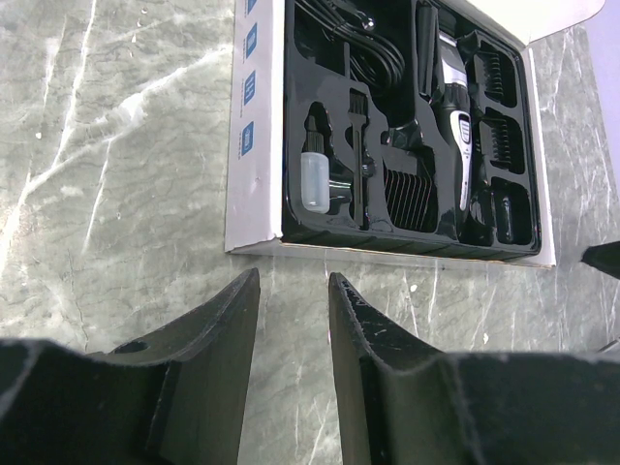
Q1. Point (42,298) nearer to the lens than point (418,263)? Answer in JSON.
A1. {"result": true}

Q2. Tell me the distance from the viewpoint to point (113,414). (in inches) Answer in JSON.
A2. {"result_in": 1.8}

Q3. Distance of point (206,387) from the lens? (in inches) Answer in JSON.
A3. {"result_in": 3.0}

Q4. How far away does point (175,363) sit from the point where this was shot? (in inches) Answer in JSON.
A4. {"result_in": 2.4}

